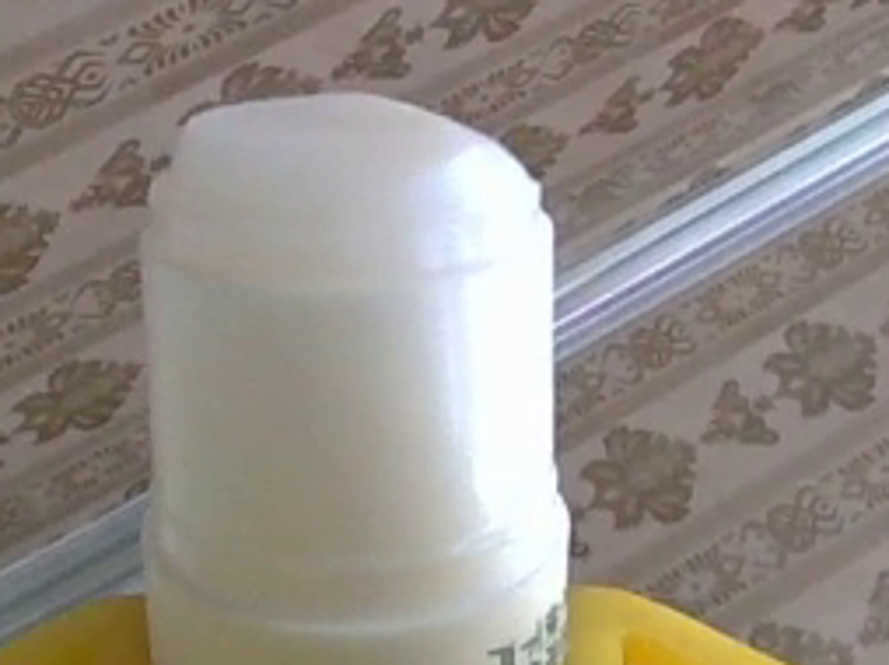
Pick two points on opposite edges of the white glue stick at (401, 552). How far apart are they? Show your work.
Actual span ≈ 2.3 cm
Endpoints: (148, 556), (564, 551)
Span in the image = √((564 − 148)² + (556 − 551)²) = 416 px
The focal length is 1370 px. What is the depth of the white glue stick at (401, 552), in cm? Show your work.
Distance from the camera = focal length × actual span / span in the image = 1370 × 2.3 / 416 = 7.6 cm
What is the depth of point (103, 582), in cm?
81.7
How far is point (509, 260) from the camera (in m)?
0.072
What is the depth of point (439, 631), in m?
0.071
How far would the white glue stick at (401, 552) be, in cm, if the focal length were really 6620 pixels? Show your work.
Distance from the camera = focal length × actual span / span in the image = 6620 × 2.3 / 416 = 36.6 cm
